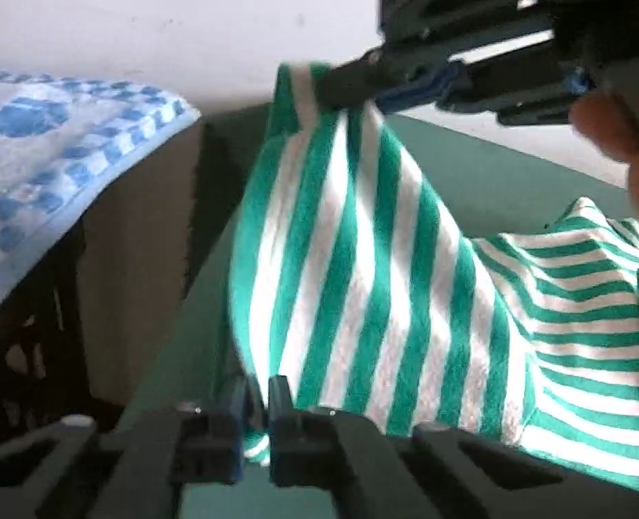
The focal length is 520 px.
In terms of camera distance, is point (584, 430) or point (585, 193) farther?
point (585, 193)

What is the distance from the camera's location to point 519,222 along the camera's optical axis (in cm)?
39.1

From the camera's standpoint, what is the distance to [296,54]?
0.539 m

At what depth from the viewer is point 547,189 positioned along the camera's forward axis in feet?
1.537

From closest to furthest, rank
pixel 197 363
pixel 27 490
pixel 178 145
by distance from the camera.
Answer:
pixel 27 490
pixel 197 363
pixel 178 145

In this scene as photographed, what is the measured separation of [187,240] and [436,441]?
60.8 cm

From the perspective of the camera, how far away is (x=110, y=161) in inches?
14.69

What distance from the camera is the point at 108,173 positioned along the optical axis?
1.198ft

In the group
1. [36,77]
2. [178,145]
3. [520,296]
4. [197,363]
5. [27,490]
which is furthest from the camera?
[178,145]

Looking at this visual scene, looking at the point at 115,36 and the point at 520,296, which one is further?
the point at 115,36

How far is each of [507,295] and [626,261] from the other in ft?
0.361

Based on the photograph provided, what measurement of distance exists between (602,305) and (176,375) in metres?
0.247

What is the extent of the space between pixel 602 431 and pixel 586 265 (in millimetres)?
125

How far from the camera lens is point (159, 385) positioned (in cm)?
19.1

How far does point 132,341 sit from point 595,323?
2.178 ft

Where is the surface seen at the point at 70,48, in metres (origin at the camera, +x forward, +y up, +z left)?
(0.532, 0.254, 0.293)

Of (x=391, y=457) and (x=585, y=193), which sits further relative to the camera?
(x=585, y=193)

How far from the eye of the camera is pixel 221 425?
9.6cm

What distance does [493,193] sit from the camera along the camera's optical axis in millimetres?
427

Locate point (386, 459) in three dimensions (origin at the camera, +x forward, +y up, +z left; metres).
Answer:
(0.078, -0.032, -0.011)

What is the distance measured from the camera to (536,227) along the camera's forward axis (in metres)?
0.393

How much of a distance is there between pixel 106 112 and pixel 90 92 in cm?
6.0

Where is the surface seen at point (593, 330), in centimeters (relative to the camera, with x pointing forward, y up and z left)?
(27.1, -4.1, -16.1)
